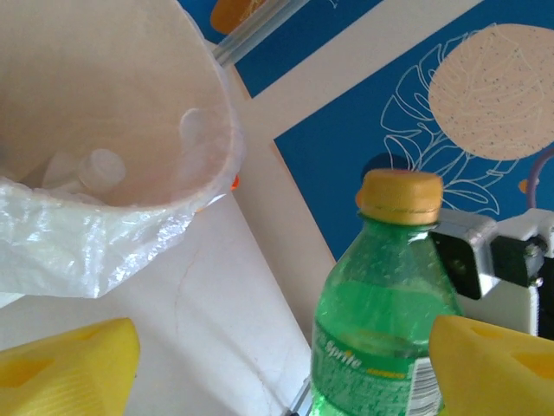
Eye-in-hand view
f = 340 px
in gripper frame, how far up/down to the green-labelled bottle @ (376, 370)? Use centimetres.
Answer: down 5.3
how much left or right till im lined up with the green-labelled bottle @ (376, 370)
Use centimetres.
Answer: right 4.0
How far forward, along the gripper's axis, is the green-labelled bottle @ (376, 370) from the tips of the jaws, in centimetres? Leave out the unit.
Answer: 3.1
